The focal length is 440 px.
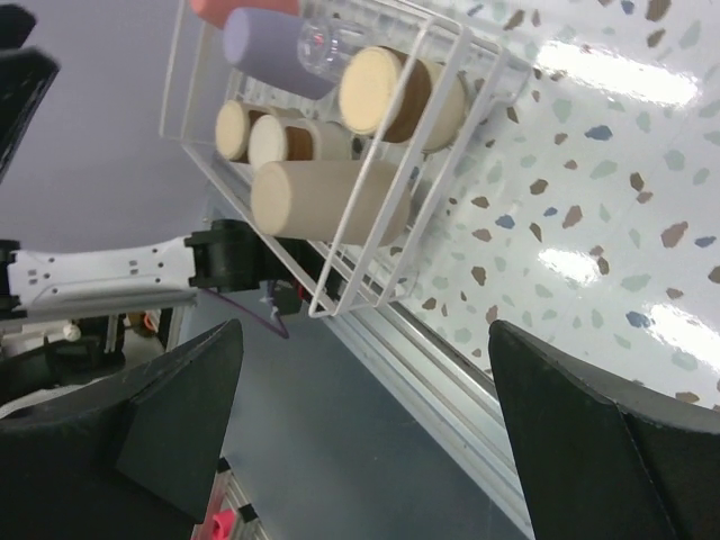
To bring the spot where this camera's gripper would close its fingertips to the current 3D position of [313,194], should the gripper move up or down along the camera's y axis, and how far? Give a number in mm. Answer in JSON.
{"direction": "up", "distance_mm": 84}

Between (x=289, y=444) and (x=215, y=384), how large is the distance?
1.978 ft

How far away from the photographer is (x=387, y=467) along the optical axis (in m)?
0.53

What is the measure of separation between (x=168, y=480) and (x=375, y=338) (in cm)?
44.0

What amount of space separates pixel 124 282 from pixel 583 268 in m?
0.47

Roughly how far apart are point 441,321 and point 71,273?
1.334 ft

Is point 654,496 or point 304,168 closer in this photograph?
point 654,496

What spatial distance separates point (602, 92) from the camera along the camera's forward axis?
13.19 inches

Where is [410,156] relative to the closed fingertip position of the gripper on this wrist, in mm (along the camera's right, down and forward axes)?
(33, -110, 192)

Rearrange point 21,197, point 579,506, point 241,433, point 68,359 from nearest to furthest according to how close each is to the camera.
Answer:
point 579,506 < point 21,197 < point 241,433 < point 68,359

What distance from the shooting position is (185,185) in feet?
2.54

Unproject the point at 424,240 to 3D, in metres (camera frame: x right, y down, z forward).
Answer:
(0.059, -0.039, 0.469)

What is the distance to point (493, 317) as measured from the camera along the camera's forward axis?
1.369 ft

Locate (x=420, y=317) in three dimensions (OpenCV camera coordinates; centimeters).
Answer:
(5.5, 4.4, 48.0)

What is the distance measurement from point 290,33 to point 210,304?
1.803ft

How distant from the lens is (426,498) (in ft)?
1.60

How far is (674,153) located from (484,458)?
0.31 m

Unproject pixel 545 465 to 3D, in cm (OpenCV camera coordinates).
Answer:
(4.1, 4.4, 10.2)

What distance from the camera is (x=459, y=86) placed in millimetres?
355

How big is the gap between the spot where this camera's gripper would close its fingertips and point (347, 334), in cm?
41.9

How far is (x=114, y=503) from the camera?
75 millimetres

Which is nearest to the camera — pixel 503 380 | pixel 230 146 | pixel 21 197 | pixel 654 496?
pixel 654 496

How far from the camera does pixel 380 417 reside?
20.91 inches

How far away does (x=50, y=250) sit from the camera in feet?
2.27

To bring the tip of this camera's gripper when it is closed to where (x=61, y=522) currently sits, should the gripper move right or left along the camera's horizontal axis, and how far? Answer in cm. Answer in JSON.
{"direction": "left", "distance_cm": 4.5}

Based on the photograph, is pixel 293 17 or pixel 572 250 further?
pixel 293 17

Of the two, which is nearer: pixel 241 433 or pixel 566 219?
pixel 566 219
